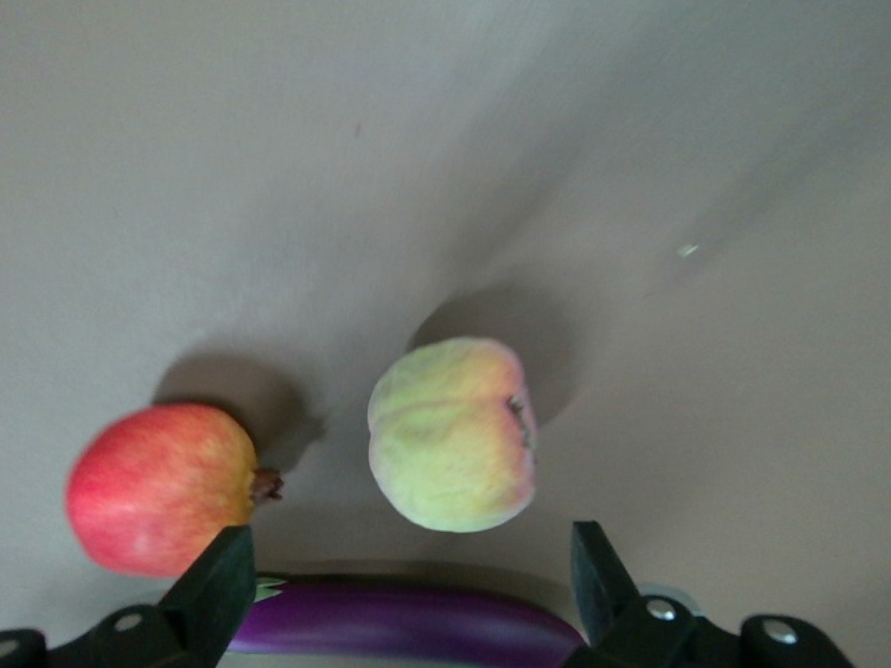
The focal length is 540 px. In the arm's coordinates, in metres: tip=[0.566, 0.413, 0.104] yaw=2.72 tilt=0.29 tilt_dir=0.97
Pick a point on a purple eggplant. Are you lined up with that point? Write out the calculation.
Purple eggplant: pixel (348, 615)
Spot straight below the gripper: (423, 458)
Offset right in the image ≈ -0.049 m
Offset up in the image ≈ -0.138 m
Image right, in the arm's axes = (cos(yaw), sin(yaw)) = (cos(2.72), sin(2.72)) = (-0.912, 0.409)
Image up, in the arm's axes = (-sin(yaw), cos(yaw)) = (-0.409, -0.912)
Move = offset right × image right + offset up × image up = -0.049 × (-0.912, 0.409) + (-0.138) × (-0.409, -0.912) = (0.101, 0.106) m
Goal = tip + move = (0.566, 0.413) + (0.101, 0.106) = (0.667, 0.519) m
Length of the move = √(0.101² + 0.106²) = 0.146 m
Lined up (within 0.02 m)? 0.146 ≥ 0.02, so no
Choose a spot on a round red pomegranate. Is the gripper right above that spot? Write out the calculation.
Round red pomegranate: pixel (169, 473)
Spot straight below the gripper: (423, 458)
Offset right in the image ≈ -0.103 m
Offset up in the image ≈ -0.014 m
Image right, in the arm's axes = (cos(yaw), sin(yaw)) = (cos(2.72), sin(2.72)) = (-0.912, 0.409)
Image up, in the arm's axes = (-sin(yaw), cos(yaw)) = (-0.409, -0.912)
Move = offset right × image right + offset up × image up = -0.103 × (-0.912, 0.409) + (-0.014) × (-0.409, -0.912) = (0.100, -0.029) m
Goal = tip + move = (0.566, 0.413) + (0.100, -0.029) = (0.666, 0.384) m
Length of the move = √(0.100² + (-0.029)²) = 0.104 m
Lined up (within 0.02 m)? 0.104 ≥ 0.02, so no
